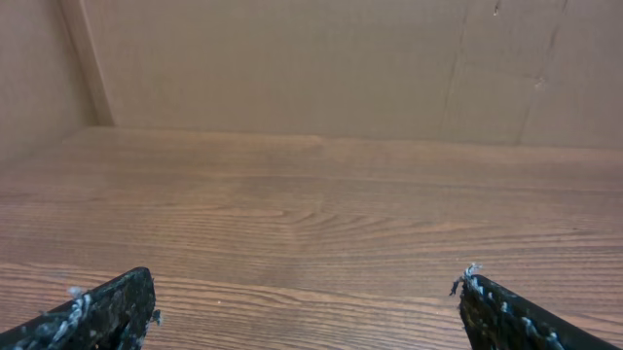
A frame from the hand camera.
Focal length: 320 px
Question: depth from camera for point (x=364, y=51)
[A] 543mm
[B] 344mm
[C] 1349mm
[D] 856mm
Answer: A

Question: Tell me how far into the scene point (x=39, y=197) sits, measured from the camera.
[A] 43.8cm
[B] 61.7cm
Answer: A

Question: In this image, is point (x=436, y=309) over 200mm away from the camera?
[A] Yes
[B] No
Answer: A

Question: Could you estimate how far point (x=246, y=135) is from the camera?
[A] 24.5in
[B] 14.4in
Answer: A

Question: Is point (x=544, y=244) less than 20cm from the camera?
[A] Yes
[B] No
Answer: B

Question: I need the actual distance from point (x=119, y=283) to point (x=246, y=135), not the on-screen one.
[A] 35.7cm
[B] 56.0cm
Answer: B

